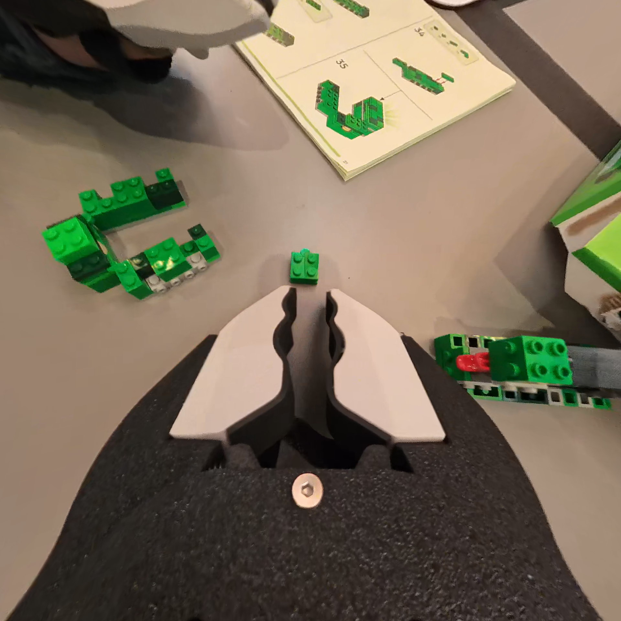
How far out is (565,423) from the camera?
14.6 cm

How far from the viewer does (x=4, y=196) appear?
0.495 feet

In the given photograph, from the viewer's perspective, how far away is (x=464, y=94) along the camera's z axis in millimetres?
206

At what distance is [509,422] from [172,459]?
16.6 centimetres

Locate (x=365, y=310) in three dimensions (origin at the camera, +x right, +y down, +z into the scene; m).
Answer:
(0.023, 0.000, 0.109)

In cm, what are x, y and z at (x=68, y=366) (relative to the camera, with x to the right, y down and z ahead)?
(-12.2, 2.8, 13.1)

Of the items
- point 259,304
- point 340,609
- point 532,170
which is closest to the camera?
point 340,609

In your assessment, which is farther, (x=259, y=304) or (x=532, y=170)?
(x=532, y=170)

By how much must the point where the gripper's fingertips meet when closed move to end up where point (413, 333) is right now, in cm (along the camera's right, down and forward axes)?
(6.0, 2.3, 0.9)

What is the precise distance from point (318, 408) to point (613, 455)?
165mm

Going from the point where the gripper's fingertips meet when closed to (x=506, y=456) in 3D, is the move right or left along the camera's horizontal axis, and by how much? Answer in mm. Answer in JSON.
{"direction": "right", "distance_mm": 44}

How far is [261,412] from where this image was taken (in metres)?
0.068

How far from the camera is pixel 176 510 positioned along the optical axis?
4.7 cm

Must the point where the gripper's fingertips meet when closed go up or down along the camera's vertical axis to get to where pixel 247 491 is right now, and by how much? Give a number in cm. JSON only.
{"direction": "down", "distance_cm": 4.4}

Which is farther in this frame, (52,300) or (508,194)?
(508,194)

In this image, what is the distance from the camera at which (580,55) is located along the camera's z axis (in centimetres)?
23.6

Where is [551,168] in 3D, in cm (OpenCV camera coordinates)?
(18.2, -10.7, 19.7)

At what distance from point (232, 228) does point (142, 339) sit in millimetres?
81

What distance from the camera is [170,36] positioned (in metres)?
0.095

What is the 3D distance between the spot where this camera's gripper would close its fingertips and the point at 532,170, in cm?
19.7

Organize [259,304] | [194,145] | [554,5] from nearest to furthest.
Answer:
[259,304]
[194,145]
[554,5]

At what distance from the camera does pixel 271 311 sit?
0.349 ft

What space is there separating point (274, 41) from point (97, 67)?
0.128 m

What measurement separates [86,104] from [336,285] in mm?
205

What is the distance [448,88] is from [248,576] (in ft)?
0.980

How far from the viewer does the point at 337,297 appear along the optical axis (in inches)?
4.62

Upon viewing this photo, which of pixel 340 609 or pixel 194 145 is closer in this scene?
pixel 340 609
